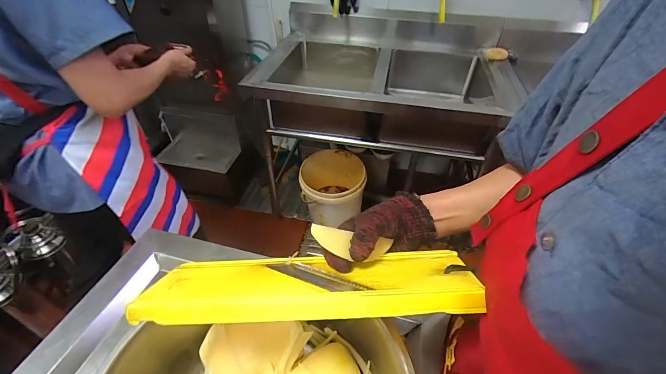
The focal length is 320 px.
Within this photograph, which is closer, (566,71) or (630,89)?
(630,89)

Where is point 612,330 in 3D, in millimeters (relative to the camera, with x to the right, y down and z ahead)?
(152, 78, 171)

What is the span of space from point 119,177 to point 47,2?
37.1 centimetres

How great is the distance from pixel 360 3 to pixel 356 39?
19.0 cm

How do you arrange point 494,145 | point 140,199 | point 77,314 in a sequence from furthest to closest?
point 494,145 > point 140,199 > point 77,314

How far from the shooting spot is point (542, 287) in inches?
8.25

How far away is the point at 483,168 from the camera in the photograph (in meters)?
1.231

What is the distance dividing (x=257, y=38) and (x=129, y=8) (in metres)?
0.682

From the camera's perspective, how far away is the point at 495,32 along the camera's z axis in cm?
158.9

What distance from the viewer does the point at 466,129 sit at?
1.397 metres

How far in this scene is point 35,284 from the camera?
3.926 ft

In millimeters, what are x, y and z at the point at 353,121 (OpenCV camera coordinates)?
(102, -322, 1549)

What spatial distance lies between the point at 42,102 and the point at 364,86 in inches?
64.75

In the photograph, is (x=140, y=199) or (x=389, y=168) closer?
(x=140, y=199)

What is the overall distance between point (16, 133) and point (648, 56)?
88.8 cm

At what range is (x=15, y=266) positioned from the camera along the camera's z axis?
1.109m

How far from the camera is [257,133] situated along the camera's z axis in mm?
1450

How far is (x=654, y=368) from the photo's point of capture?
0.150 m

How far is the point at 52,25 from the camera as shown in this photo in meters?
0.480

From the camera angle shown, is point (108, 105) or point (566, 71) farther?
point (108, 105)

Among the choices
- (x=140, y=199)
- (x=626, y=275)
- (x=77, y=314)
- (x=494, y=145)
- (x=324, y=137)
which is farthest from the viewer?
(x=324, y=137)

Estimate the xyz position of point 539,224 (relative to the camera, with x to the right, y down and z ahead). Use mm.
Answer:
(151, 27, 230)

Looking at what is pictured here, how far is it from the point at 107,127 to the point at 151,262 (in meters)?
0.314
